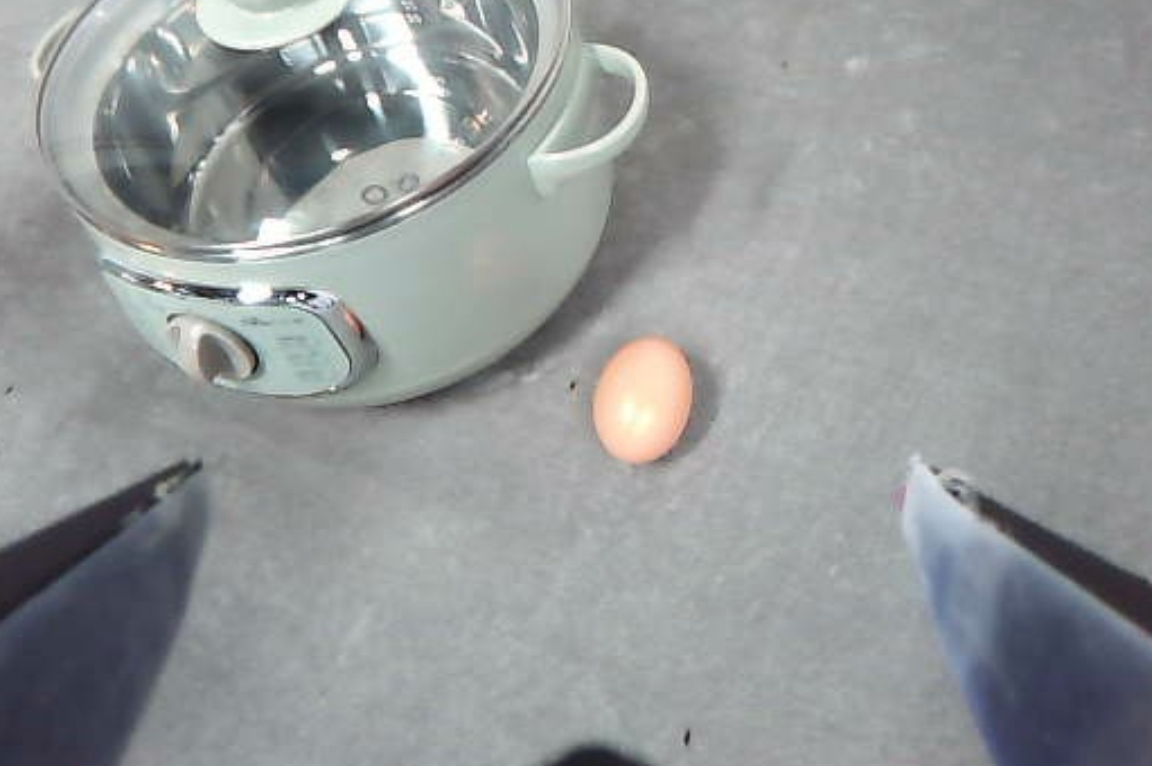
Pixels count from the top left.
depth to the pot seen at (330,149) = 56.7 cm
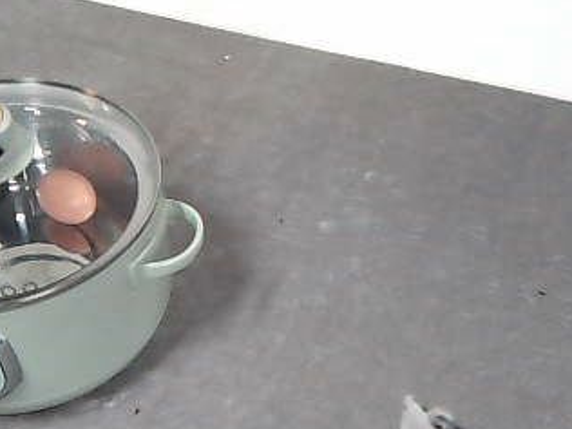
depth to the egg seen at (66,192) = 65.8 cm
